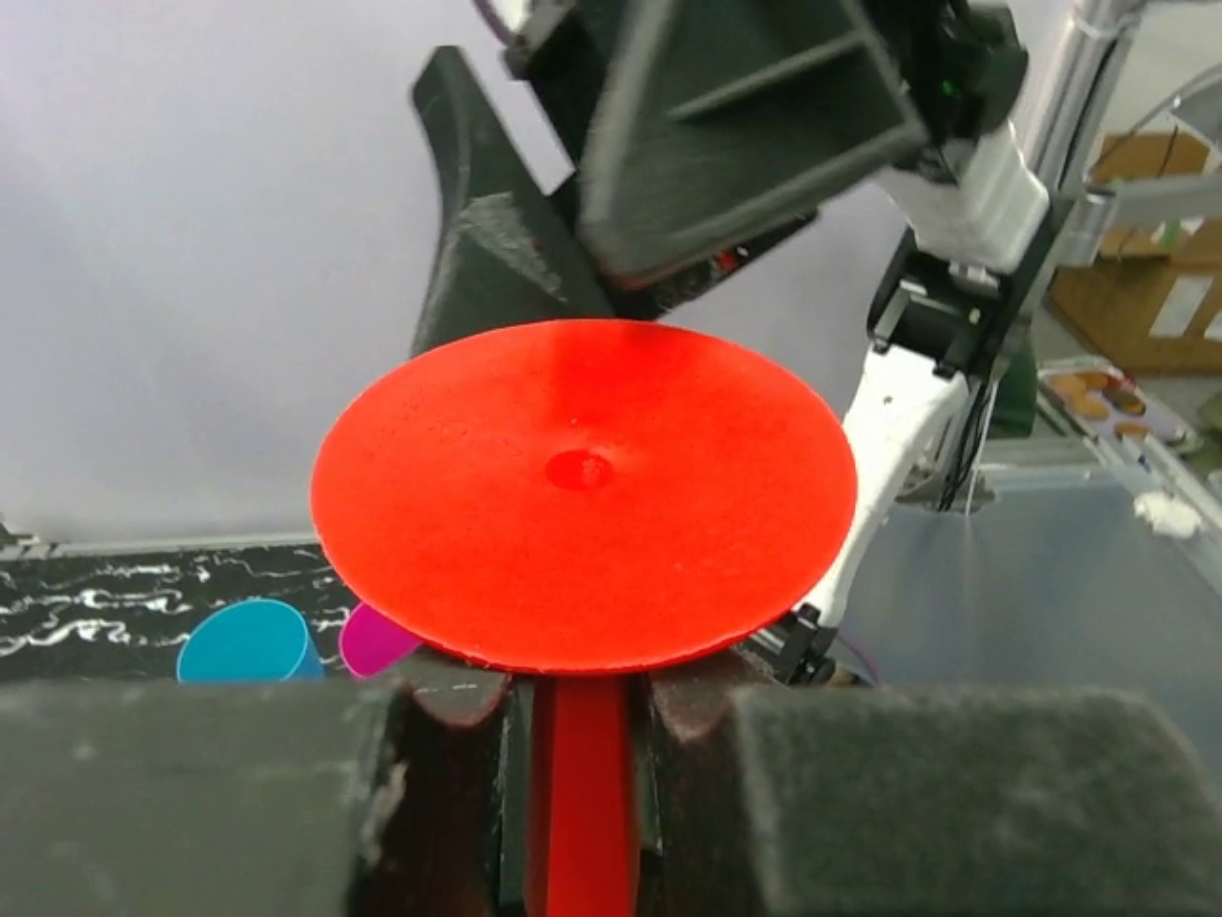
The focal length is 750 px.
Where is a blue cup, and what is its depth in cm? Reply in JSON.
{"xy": [256, 640], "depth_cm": 51.7}
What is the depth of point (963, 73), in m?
0.265
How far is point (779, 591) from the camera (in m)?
0.089
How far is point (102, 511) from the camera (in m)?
0.818
